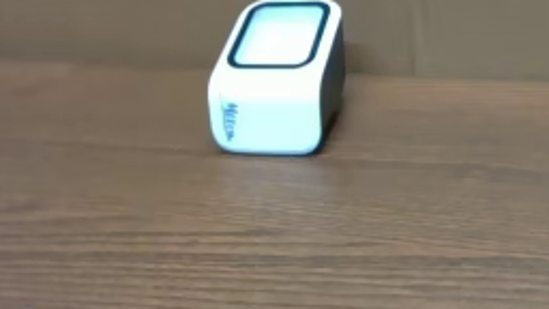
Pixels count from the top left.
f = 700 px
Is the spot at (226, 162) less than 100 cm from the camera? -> yes
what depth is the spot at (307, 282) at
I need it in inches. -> around 16.1 in
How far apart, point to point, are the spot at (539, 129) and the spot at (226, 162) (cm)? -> around 24.5 cm
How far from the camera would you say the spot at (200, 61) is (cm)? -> around 75.5 cm
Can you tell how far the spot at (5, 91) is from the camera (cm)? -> around 75.7 cm
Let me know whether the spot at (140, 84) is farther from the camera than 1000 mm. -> no
